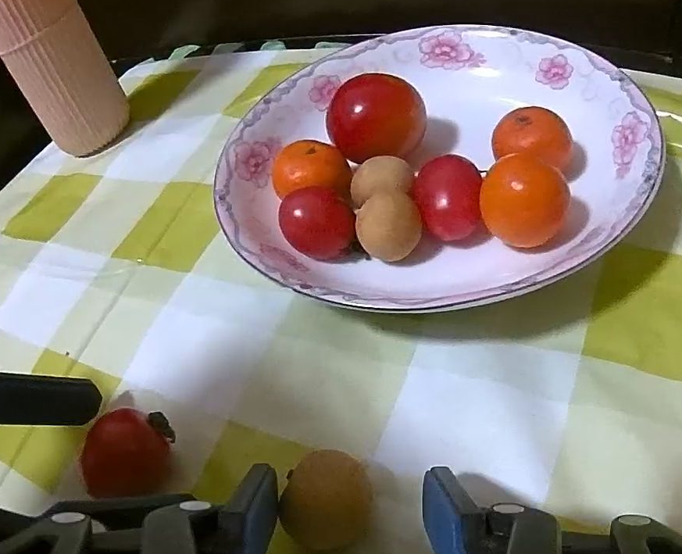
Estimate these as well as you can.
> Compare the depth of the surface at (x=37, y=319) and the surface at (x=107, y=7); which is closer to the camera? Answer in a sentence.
Of the surface at (x=107, y=7) and the surface at (x=37, y=319), the one nearer the lens is the surface at (x=37, y=319).
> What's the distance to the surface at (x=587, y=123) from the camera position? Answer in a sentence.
Judging by eye, the surface at (x=587, y=123) is 23.7 cm from the camera.
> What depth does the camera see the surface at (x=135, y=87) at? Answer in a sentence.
From where the picture was taken, the surface at (x=135, y=87) is about 41.0 cm away.
